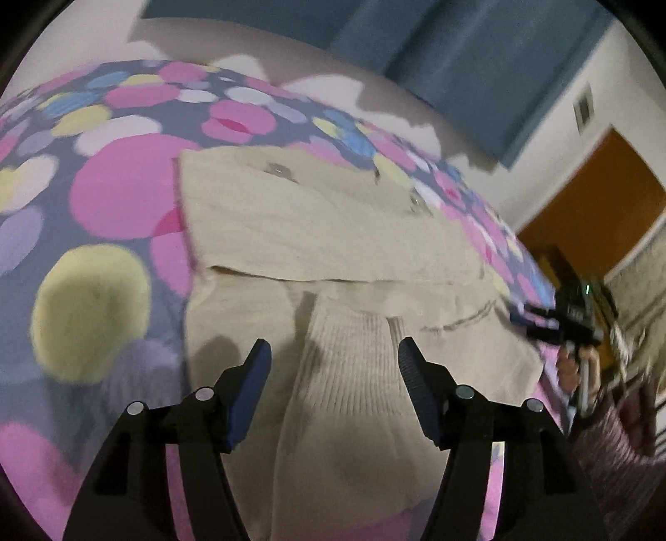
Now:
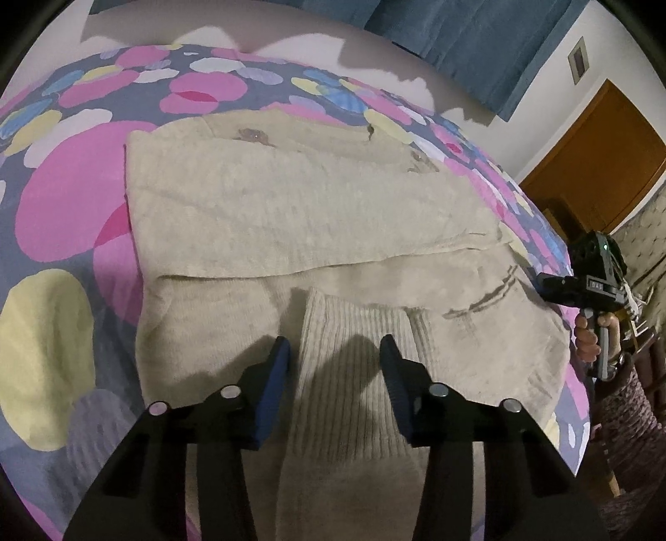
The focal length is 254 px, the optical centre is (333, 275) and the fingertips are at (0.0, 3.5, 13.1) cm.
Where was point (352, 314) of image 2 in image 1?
[347, 314]
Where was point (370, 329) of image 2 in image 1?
[359, 326]
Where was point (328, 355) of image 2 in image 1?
[327, 339]
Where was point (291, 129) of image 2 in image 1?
[310, 168]
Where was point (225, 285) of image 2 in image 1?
[256, 281]
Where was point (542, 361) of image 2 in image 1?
[510, 380]
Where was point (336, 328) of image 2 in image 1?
[335, 323]
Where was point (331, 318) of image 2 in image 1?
[332, 315]
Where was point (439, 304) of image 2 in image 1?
[416, 319]
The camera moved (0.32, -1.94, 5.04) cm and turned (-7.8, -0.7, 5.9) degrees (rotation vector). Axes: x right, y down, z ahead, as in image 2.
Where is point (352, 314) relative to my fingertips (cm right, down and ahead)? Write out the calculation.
Match in image 1: (347, 314)
Lens distortion: small
Corrected for the turn = (347, 314) rotated by (7.8, 0.7, -5.9) degrees = (352, 277)
Shift in y = 277 − 314 = -37 px
Pixels from centre = 277 − 275 = 2 px
Depth = (focal length × move down − pixels from centre × move ahead) / shift = (254 × (-1.94) − 2 × 5.04) / (-37) = (-492.76 − 10.08) / (-37) = -502.84 / (-37) = 13.6 cm
Right of the camera = (x − centre x) × depth / focal length = (352 − 333) × 13.6 / 254 = 1.0 cm
Down from the camera = (y − centre y) × depth / focal length = (314 − 275) × 13.6 / 254 = 2.1 cm
Offset = (right, down, depth) − fingertips = (1.0, 2.1, 13.6) − (0.0, 3.5, 13.1) = (1.0, -1.4, 0.5) cm
Between the fingers? maybe
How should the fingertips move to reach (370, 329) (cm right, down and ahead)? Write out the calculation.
Match in image 1: (359, 326)
Lens distortion: small
Corrected for the turn = (359, 326) rotated by (7.8, 0.7, -5.9) degrees = (365, 288)
Shift in y = 288 − 329 = -41 px
Pixels from centre = 288 − 275 = 13 px
Depth = (focal length × move down − pixels from centre × move ahead) / shift = (254 × (-1.94) − 13 × 5.04) / (-41) = (-492.76 − 65.52) / (-41) = -558.28 / (-41) = 13.6 cm
Right of the camera = (x − centre x) × depth / focal length = (370 − 333) × 13.6 / 254 = 2.0 cm
Down from the camera = (y − centre y) × depth / focal length = (329 − 275) × 13.6 / 254 = 2.9 cm
Offset = (right, down, depth) − fingertips = (2.0, 2.9, 13.6) − (0.0, 3.5, 13.1) = (2.0, -0.6, 0.5) cm
Between the fingers? maybe
